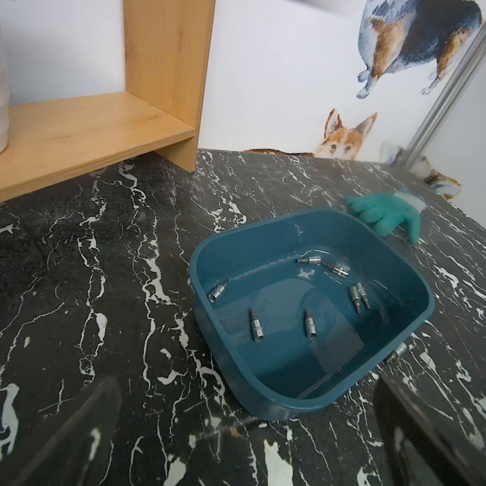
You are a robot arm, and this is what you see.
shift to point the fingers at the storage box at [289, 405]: 1.0 inches right, 3.2 inches down
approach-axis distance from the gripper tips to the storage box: 1.9 inches
